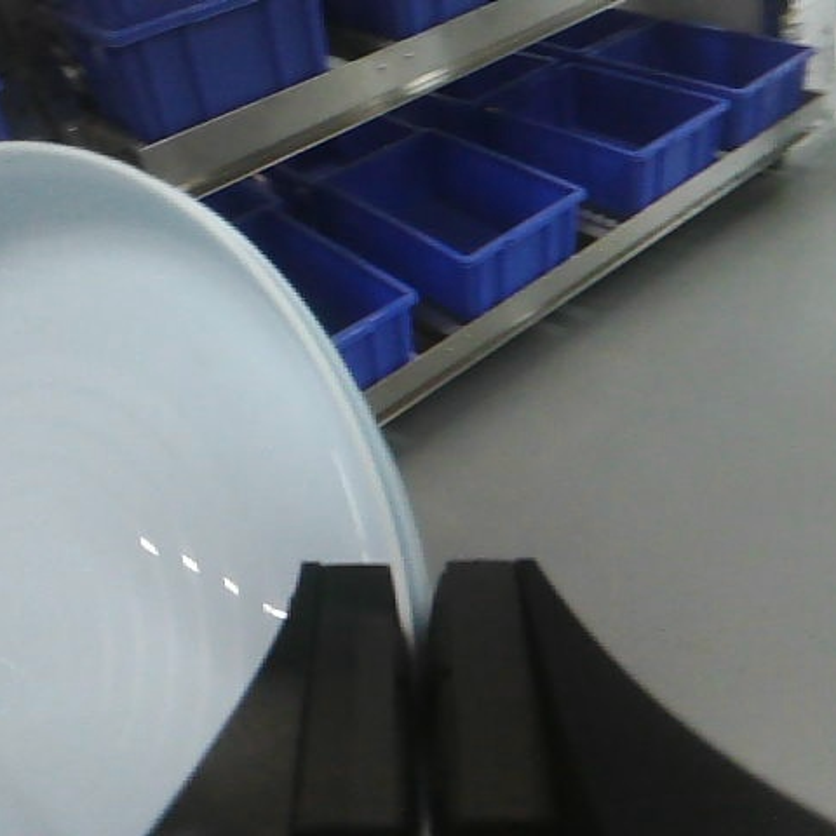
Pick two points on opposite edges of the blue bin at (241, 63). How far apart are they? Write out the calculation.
Actual size ≈ 34.0 cm
Edge pixels: (87, 80), (325, 54)
Size in pixels = sqrt((325 - 87)^2 + (80 - 54)^2) = 239 px
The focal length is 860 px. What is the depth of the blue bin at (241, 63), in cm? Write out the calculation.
Distance from the camera = focal length * actual size / size in pixels = 860 * 34.0 / 239 = 122.3 cm
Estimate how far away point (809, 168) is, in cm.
257.6
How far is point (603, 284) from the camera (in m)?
2.25
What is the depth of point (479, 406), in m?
1.94
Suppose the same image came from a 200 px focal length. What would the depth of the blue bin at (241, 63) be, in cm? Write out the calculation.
Distance from the camera = focal length * actual size / size in pixels = 200 * 34.0 / 239 = 28.5 cm
